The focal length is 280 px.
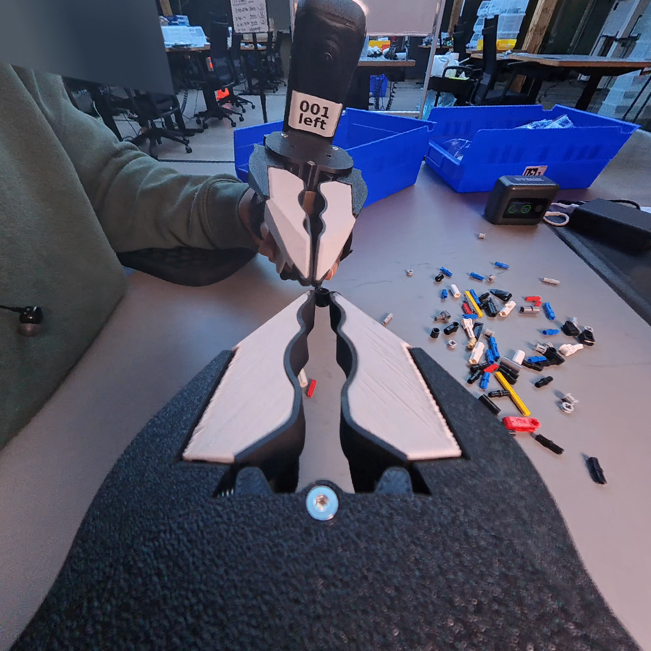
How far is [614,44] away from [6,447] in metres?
7.13

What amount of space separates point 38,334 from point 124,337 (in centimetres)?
6.4

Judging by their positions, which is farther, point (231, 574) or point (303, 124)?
point (303, 124)

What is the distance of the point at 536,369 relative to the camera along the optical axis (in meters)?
0.24

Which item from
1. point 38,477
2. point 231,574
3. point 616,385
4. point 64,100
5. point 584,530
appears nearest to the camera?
point 231,574

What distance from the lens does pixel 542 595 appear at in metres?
0.04

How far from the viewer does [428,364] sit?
0.09 meters

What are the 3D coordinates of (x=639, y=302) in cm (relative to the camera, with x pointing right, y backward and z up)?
(34.7, -30.9, 2.6)

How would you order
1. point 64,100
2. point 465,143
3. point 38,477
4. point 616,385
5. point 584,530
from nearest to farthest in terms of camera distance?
point 584,530, point 38,477, point 616,385, point 64,100, point 465,143

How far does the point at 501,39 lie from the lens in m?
3.90

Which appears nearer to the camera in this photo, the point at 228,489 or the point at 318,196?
the point at 228,489

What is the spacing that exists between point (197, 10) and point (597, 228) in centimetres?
607.0

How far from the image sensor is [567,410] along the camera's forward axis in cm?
21.8

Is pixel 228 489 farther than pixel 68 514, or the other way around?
pixel 68 514

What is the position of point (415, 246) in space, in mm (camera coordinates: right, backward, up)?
(127, -394, 112)

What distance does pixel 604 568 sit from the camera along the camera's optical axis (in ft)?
0.51

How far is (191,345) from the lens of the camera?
0.27 meters

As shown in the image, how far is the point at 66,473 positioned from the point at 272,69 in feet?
21.82

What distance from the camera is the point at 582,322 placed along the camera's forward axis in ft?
0.95

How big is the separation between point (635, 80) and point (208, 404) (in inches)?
256.03

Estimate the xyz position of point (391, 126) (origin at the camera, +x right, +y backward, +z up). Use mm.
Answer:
(129, -543, 390)

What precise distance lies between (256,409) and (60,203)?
0.31 meters

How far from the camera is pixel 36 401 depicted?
0.717 ft
